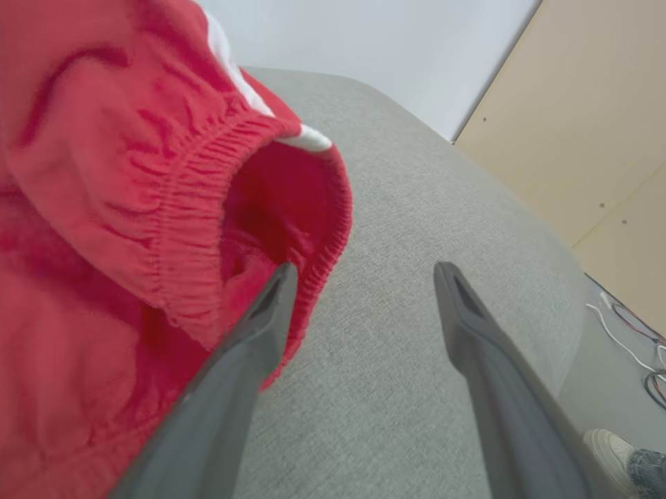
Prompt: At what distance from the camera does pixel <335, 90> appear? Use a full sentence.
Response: The distance between the lens and pixel <335, 90> is 47.4 cm.

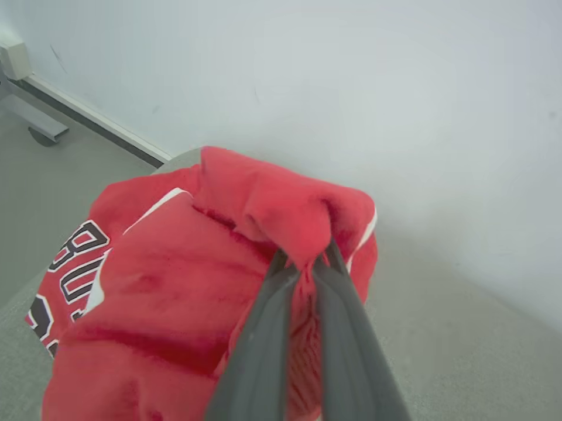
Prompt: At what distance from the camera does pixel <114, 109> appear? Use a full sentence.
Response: The distance between the lens and pixel <114, 109> is 68.6 cm.

